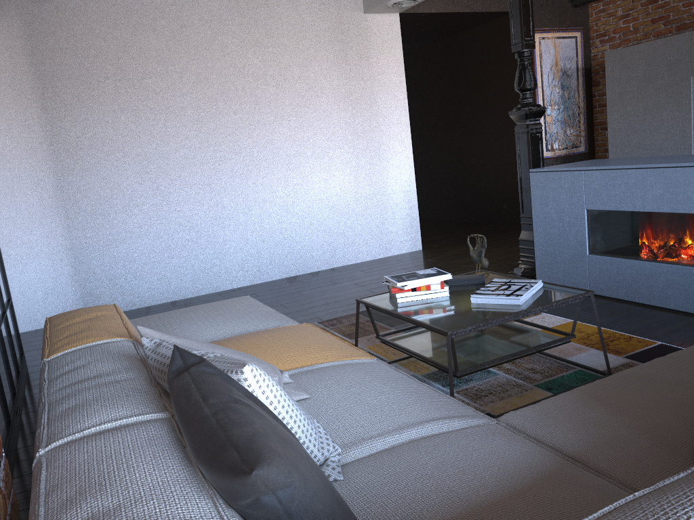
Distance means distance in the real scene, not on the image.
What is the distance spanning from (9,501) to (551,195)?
3.70 metres

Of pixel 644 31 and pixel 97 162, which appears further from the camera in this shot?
pixel 644 31

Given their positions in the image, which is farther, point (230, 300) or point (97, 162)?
point (97, 162)

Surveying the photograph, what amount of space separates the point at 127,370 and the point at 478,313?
1.43 metres

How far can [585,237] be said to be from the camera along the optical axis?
3899 millimetres

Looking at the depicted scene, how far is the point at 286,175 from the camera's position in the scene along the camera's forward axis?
18.7ft

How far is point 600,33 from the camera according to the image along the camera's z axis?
7.02 metres

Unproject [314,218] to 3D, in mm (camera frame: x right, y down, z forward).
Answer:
(-321, -445, 5865)

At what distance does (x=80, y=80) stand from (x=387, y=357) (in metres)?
3.48

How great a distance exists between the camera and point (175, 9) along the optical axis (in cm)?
510

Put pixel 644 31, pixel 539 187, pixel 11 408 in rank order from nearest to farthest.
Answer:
pixel 11 408 → pixel 539 187 → pixel 644 31

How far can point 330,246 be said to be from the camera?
19.6 ft

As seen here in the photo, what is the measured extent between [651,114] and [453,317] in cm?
457

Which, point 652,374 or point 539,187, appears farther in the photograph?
point 539,187

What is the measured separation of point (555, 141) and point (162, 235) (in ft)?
15.0

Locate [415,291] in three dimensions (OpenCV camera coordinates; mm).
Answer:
(310, 126, 2738)

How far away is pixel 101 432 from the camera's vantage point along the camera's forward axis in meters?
1.14

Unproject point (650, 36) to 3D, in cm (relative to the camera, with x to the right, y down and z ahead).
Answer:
(327, -245, 646)

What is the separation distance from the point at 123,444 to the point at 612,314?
313cm

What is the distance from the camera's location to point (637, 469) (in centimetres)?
128

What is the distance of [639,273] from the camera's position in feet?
11.8

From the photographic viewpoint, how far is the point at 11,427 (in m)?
2.76

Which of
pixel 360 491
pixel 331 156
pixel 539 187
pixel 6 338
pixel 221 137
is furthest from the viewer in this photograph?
pixel 331 156
